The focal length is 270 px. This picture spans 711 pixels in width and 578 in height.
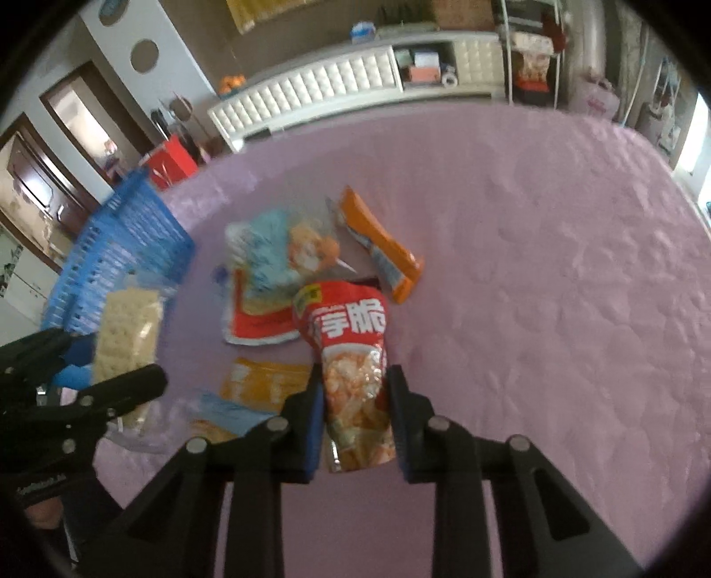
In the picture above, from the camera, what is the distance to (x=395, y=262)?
0.597 feet

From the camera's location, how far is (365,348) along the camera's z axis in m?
0.118

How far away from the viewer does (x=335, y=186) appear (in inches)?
10.68

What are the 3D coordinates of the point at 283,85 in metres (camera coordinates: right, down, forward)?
(-0.406, -1.196, 1.107)

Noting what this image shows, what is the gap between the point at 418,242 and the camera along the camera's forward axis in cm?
20.9

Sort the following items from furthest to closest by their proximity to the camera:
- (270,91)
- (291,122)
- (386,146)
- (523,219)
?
(291,122)
(270,91)
(386,146)
(523,219)

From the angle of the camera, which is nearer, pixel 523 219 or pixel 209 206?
pixel 523 219

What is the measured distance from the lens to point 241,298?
8.03 inches

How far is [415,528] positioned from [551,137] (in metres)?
0.416

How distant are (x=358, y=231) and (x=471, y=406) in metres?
0.145

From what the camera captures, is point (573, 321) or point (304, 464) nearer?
point (304, 464)

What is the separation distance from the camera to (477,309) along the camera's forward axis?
17.1 cm

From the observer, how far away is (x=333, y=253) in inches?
7.33

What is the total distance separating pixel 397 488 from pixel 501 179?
270 millimetres

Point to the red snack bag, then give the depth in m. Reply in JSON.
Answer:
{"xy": [351, 365], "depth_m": 0.111}

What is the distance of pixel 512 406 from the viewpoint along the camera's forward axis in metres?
0.137

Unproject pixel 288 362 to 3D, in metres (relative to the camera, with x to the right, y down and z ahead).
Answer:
(-0.050, 0.044, 0.192)

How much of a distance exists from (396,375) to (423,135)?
297mm
